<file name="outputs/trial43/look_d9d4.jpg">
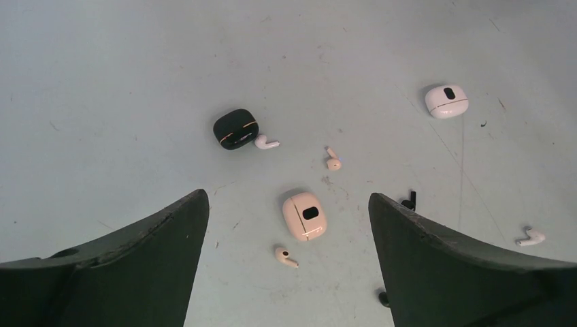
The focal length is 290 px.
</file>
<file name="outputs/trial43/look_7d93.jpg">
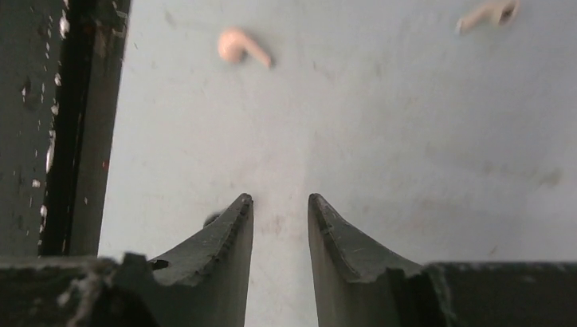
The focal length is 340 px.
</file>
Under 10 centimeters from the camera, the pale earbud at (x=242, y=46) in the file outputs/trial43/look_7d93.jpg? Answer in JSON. {"answer": false}
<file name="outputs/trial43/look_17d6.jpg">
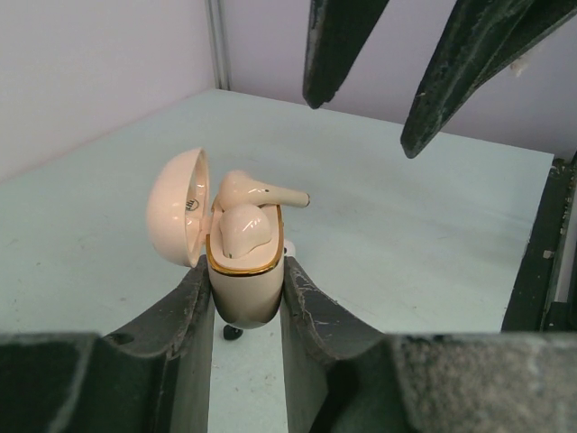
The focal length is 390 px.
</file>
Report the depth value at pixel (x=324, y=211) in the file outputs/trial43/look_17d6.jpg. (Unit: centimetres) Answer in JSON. {"answer_cm": 50.9}
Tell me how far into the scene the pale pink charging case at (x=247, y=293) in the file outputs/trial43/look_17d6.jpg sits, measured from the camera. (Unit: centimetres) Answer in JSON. {"answer_cm": 10.5}
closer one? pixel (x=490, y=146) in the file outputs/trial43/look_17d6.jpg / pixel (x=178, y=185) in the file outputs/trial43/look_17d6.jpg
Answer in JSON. {"answer": "pixel (x=178, y=185) in the file outputs/trial43/look_17d6.jpg"}
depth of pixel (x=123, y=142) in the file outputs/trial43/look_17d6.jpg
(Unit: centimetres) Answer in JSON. {"answer_cm": 69.8}
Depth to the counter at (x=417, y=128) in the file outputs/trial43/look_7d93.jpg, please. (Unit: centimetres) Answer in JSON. {"answer_cm": 20.6}
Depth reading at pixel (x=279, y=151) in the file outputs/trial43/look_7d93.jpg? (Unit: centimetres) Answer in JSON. {"answer_cm": 20.6}
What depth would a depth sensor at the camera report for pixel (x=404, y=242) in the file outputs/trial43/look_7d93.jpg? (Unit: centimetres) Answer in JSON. {"answer_cm": 21.4}
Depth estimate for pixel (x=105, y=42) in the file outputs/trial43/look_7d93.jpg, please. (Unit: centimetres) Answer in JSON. {"answer_cm": 21.3}
